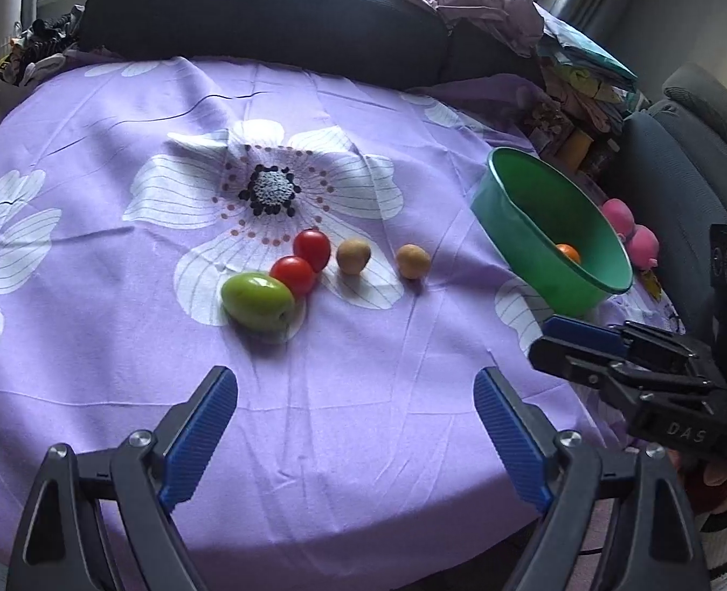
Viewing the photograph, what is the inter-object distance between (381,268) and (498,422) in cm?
17.7

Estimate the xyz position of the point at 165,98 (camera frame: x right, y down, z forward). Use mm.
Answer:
(-247, -242, 301)

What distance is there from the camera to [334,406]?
0.554ft

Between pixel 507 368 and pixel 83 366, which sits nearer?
pixel 83 366

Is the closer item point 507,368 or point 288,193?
point 507,368

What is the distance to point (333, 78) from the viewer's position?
462 mm

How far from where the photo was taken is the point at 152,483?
5.9cm

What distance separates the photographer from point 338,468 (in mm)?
137

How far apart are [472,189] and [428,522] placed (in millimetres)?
356

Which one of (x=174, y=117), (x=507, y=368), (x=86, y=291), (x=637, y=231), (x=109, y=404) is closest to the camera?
(x=109, y=404)

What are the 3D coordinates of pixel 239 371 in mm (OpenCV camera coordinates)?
(-65, 41, 163)

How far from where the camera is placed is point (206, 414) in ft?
0.29

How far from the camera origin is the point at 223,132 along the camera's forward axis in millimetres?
257

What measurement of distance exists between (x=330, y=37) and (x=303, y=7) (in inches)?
3.14

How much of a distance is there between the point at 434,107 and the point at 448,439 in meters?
0.55

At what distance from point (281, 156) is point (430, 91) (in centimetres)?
48.1

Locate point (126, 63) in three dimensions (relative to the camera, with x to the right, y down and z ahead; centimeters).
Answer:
(-38.8, -37.4, 33.1)

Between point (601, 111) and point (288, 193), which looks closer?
point (288, 193)

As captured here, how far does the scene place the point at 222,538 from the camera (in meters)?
0.10

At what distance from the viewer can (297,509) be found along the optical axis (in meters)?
0.12

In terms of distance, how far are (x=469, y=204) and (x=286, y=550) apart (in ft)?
1.08

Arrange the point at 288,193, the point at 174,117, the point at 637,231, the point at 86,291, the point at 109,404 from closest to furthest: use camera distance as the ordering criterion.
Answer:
the point at 109,404 < the point at 86,291 < the point at 288,193 < the point at 174,117 < the point at 637,231

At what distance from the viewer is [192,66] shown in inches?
13.33
